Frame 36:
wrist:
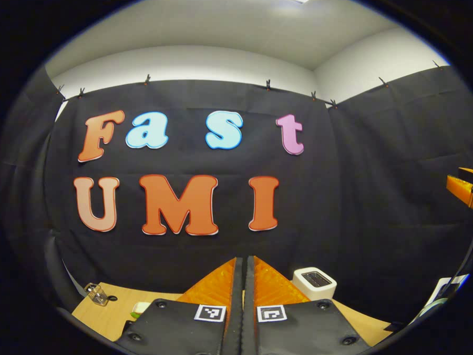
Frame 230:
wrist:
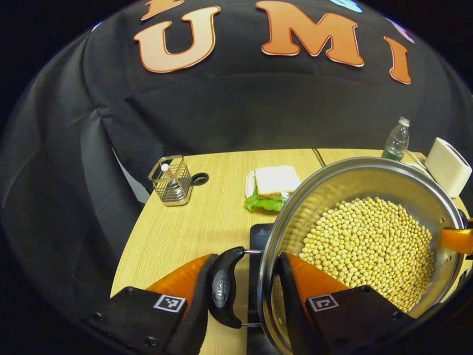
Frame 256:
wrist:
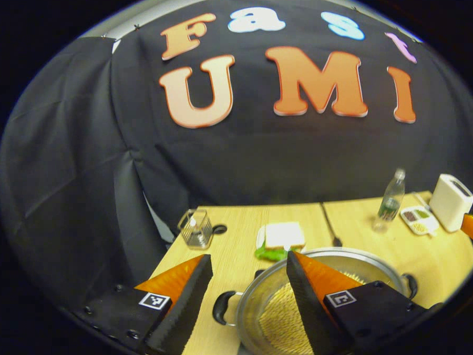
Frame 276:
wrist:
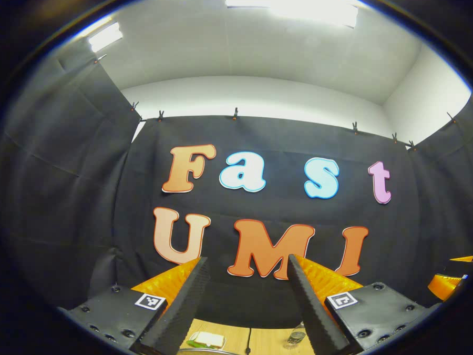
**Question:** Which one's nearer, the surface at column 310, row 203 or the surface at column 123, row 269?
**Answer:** the surface at column 310, row 203

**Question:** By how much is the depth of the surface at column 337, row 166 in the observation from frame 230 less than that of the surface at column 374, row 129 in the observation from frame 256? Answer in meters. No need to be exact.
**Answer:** 0.23 metres

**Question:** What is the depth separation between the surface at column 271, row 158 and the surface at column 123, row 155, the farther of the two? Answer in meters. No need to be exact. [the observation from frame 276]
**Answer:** 0.16 metres

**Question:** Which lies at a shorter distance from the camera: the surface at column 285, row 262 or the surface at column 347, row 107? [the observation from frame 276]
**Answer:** the surface at column 285, row 262

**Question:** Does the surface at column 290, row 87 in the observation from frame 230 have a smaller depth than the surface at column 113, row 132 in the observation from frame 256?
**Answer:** yes

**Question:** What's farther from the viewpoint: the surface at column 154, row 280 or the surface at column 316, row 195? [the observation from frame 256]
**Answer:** the surface at column 316, row 195

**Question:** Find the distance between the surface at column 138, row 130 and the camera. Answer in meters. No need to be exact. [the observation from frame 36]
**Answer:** 0.67 metres

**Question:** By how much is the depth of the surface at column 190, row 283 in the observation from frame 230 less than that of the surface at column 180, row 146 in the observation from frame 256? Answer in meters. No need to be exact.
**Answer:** 0.55 metres

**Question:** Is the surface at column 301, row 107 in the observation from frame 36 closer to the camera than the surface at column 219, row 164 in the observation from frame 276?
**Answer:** no

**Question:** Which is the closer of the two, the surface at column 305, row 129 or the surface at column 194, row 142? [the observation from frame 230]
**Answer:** the surface at column 305, row 129

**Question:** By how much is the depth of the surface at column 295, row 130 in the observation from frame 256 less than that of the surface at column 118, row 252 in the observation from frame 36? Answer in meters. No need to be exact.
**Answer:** 0.09 metres

